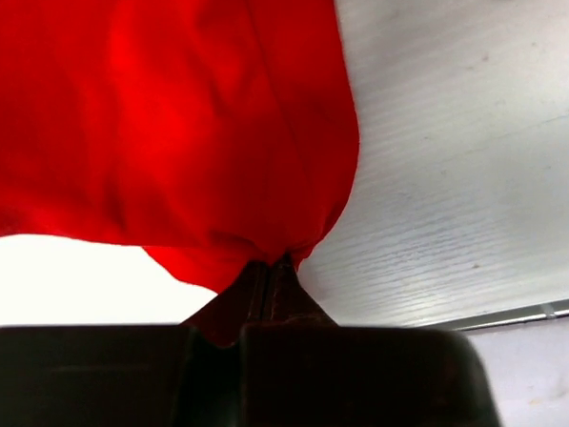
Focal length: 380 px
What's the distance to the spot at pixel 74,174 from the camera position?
12.4 centimetres.

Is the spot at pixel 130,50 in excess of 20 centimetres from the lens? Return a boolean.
False

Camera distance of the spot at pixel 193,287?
16.5 centimetres.

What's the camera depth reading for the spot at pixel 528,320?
16.7 centimetres.

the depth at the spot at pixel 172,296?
17.2 centimetres.

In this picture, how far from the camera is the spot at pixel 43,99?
10.7 centimetres.

